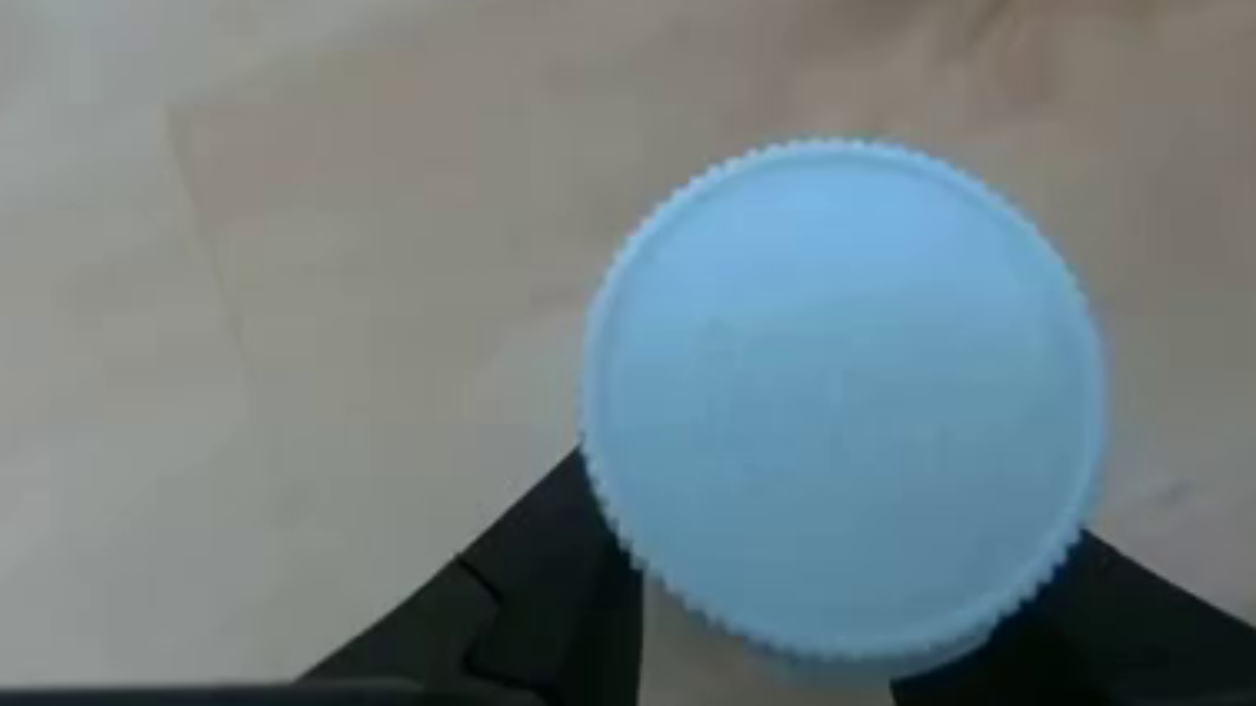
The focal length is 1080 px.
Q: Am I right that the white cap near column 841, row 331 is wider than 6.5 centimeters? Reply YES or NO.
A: NO
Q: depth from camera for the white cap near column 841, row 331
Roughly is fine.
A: 6 centimeters
